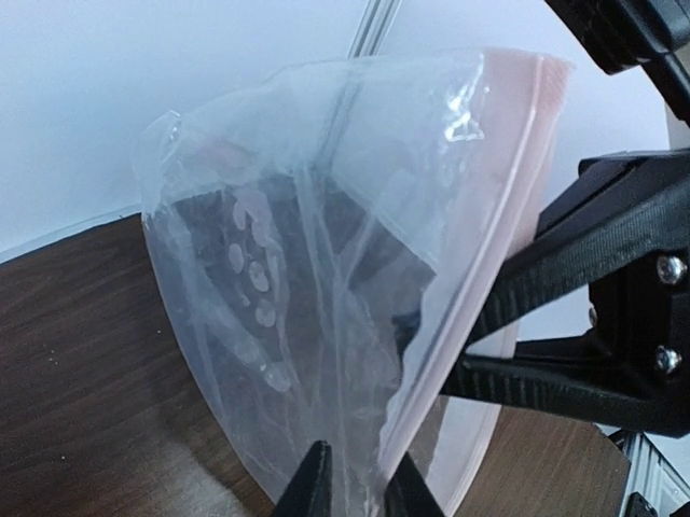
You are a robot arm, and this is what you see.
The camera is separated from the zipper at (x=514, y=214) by 0.067 m.
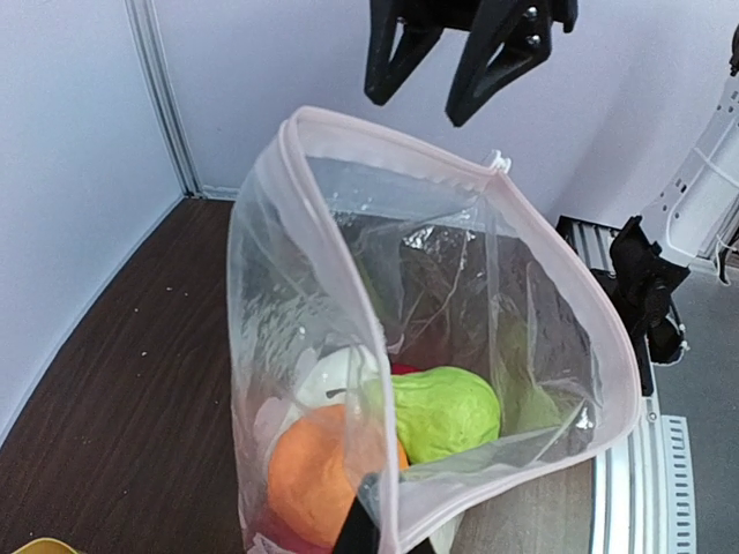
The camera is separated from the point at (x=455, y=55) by 0.450 m.
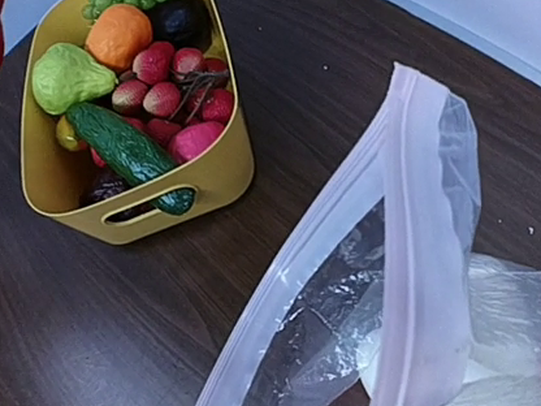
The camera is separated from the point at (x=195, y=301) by 0.400 m.
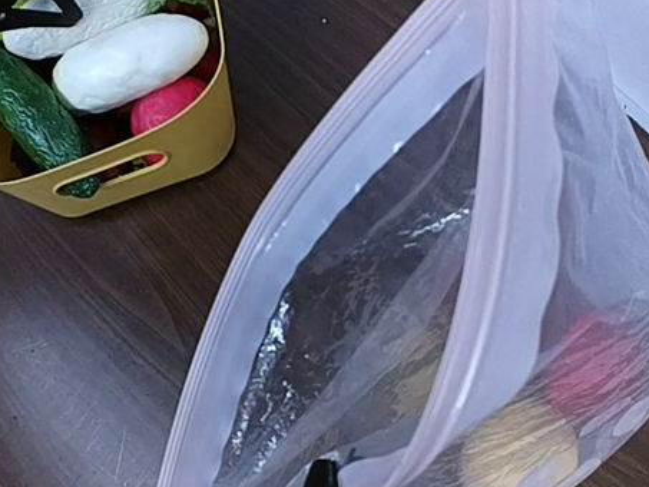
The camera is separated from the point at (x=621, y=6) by 0.348 m.
